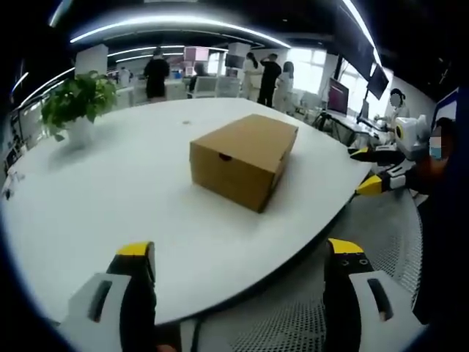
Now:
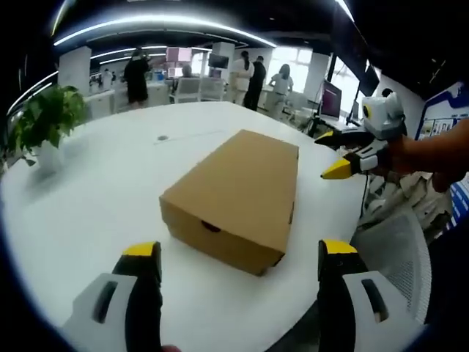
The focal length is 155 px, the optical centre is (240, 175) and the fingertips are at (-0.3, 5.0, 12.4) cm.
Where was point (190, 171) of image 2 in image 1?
[212, 132]
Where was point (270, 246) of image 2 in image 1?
[264, 169]
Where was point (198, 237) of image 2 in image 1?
[213, 174]
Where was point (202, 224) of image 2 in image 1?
[219, 156]
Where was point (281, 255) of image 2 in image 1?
[272, 178]
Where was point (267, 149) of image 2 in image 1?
[271, 126]
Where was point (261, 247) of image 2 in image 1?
[258, 170]
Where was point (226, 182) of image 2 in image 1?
[237, 138]
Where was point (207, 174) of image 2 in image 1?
[223, 133]
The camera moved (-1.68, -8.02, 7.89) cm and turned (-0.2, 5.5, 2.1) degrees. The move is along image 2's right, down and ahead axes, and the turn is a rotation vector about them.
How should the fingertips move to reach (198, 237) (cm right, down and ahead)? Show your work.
Match in image 1: (213, 174)
Lens distortion: too large to triangulate
Depth ≈ 18.1 cm
Right of the camera ≈ -5.3 cm
Down from the camera ≈ 8.0 cm
Offset = (right, down, depth) − fingertips = (-5.3, 8.0, 18.1) − (-0.3, 5.0, 12.4) = (-5.0, 3.0, 5.7) cm
Between the fingers? no
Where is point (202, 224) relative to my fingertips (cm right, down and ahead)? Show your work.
Match in image 1: (219, 156)
Lens distortion: small
With the camera's turn undone = (219, 156) rotated by (0.2, -5.5, -2.1) degrees = (203, 156)
Disparity in y = 156 − 224 = -68 px
Pixels from centre = 156 − 175 = -19 px
Depth = (focal length × move down − pixels from centre × move ahead) / disparity = (155 × (-8.02) − (-19) × 7.89) / (-68) = (-1243.1 − (-149.91)) / (-68) = -1093.19 / (-68) = 16.1 cm
Right of the camera ≈ -4.1 cm
Down from the camera ≈ 5.4 cm
Offset = (right, down, depth) − fingertips = (-4.1, 5.4, 16.1) − (-0.3, 5.0, 12.4) = (-3.8, 0.4, 3.7) cm
Between the fingers? no
